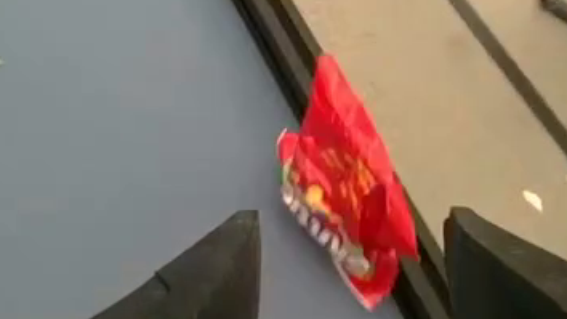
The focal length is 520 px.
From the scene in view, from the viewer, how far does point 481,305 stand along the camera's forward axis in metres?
0.083

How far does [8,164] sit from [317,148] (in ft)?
0.382

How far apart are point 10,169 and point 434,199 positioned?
3.771ft

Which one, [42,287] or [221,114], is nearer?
[42,287]

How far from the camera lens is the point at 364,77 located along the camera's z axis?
54.15 inches

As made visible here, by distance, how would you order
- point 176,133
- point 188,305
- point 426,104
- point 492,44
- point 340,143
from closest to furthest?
point 188,305 → point 340,143 → point 176,133 → point 426,104 → point 492,44

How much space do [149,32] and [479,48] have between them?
4.840 ft

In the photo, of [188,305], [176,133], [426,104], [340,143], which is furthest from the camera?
[426,104]

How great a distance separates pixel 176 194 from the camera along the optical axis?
0.207 meters

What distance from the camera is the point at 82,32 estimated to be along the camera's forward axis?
23.3 centimetres

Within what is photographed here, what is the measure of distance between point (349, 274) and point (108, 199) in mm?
95

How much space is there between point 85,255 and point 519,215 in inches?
50.32

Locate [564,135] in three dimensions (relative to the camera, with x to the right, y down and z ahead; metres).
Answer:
(0.803, -0.068, 1.440)

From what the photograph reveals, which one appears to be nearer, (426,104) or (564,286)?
(564,286)

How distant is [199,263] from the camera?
0.079 m

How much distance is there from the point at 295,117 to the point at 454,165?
114.8 centimetres

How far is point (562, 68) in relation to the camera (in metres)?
1.580

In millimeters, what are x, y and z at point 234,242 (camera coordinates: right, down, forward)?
(-8, 14, 88)

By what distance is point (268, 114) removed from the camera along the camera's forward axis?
9.22 inches

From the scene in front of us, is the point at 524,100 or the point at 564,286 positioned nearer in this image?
the point at 564,286

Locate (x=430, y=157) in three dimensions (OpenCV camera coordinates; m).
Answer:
(0.372, -0.004, 1.298)

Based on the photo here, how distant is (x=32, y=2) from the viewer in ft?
0.769

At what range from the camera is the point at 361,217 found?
17.7 cm
